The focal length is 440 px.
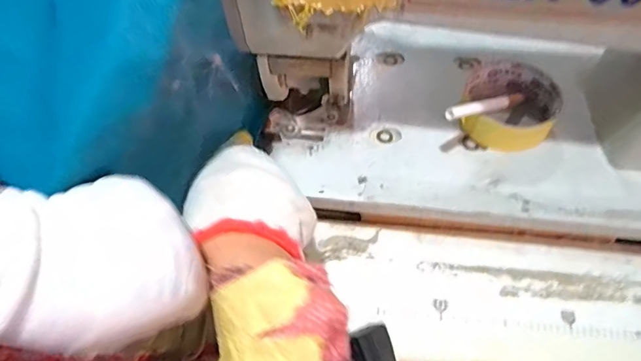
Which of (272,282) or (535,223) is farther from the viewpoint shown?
(535,223)

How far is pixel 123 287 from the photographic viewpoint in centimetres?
18.9

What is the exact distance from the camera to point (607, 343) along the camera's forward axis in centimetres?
33.7

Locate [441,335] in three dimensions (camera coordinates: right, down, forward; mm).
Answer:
(96, 122, 343)

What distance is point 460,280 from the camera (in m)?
0.369

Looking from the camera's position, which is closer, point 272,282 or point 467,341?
point 272,282

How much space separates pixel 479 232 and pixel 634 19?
0.658 ft

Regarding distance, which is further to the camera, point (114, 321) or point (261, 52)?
point (261, 52)

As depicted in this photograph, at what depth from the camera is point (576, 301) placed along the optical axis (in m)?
0.357

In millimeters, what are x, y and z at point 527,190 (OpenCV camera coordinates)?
(167, 8, 351)

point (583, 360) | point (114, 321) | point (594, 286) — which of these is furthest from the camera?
point (594, 286)

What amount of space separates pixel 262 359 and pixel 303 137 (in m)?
0.217

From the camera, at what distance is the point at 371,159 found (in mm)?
375

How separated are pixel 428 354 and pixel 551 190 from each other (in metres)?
0.162

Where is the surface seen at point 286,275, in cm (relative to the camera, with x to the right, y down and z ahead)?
(-1.7, 4.7, 21.7)

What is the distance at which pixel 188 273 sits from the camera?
210mm

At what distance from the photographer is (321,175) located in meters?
0.366

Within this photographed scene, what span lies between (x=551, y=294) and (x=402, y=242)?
5.01 inches

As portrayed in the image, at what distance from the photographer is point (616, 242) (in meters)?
0.384

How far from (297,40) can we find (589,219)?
26.0 centimetres

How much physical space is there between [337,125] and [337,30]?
117 millimetres

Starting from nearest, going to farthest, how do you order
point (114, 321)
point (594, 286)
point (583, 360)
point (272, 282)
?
point (114, 321) < point (272, 282) < point (583, 360) < point (594, 286)

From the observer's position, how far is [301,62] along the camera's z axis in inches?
13.33
